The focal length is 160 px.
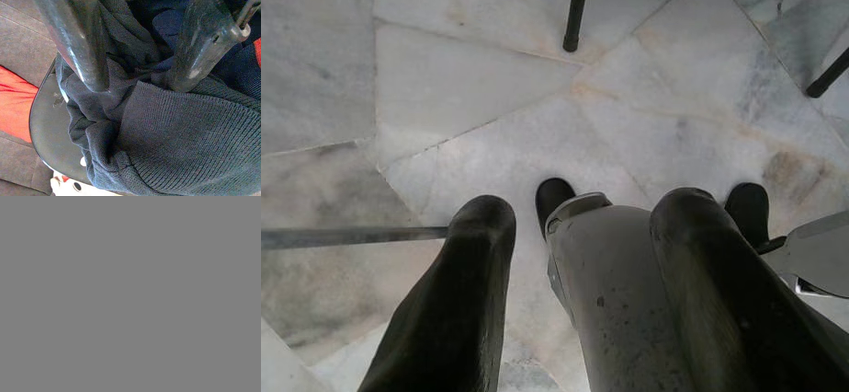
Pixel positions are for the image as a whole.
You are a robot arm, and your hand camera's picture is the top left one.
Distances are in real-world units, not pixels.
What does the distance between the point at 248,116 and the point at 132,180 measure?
0.072m

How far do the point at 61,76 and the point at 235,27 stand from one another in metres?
0.162

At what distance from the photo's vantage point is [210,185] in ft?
0.312

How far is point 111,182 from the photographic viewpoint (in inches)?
4.29

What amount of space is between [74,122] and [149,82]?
95mm

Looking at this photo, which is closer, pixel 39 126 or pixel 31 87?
pixel 39 126

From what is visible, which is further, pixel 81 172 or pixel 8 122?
pixel 8 122

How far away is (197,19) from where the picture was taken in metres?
0.062

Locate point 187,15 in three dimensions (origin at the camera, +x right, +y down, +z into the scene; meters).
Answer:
(0.024, -0.036, 0.068)

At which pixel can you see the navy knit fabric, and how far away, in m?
(191, 134), 0.096 m

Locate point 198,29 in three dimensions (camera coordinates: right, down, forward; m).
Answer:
(0.026, -0.027, 0.062)

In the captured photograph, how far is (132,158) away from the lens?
10.2 centimetres

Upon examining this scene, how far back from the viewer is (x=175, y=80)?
0.298 ft

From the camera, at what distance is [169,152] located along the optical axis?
0.100m

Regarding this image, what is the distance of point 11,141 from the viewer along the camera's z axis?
0.688 m

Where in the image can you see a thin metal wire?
[246, 12]

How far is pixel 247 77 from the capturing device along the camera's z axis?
9.9 cm

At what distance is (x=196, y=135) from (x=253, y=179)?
0.138ft
